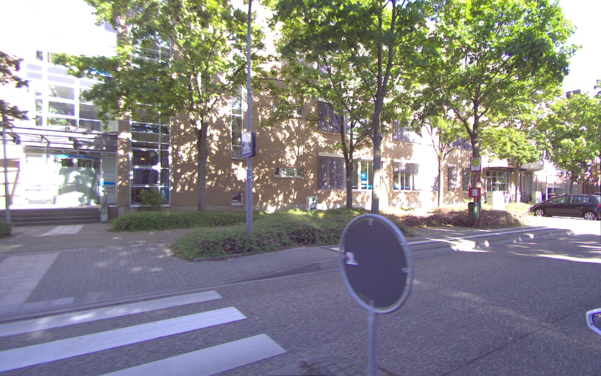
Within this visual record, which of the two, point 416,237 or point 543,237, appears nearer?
point 416,237

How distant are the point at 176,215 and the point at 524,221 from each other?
16058 mm

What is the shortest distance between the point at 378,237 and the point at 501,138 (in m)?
15.4

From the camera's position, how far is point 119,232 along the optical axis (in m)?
10.2

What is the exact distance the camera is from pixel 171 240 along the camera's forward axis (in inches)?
357

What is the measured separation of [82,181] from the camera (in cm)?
1789

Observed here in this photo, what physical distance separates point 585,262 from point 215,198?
15.4m

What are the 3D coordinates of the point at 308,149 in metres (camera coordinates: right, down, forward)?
(0.39, -2.67, 21.29)

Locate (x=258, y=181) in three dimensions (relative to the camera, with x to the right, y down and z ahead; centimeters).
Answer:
(-276, -51, 1930)

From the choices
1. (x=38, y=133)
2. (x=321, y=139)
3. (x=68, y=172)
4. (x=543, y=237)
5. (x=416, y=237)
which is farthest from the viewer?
(x=321, y=139)

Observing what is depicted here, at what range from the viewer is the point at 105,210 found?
13.8m

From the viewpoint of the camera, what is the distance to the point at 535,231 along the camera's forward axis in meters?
12.0

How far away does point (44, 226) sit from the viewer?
39.9 ft

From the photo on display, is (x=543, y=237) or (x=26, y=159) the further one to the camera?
(x=26, y=159)

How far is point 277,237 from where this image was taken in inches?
329

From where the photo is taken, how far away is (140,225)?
11156 millimetres

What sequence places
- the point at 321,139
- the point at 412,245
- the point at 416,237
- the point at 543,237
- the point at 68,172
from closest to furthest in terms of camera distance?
the point at 412,245
the point at 416,237
the point at 543,237
the point at 68,172
the point at 321,139

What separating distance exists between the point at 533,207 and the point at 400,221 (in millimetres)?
16115

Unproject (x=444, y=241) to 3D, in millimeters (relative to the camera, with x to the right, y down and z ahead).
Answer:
(4157, 1441, 9035)

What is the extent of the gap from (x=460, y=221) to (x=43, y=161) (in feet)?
73.8

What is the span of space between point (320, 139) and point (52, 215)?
1544cm

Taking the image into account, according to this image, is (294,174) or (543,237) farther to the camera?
(294,174)

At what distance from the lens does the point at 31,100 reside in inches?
717
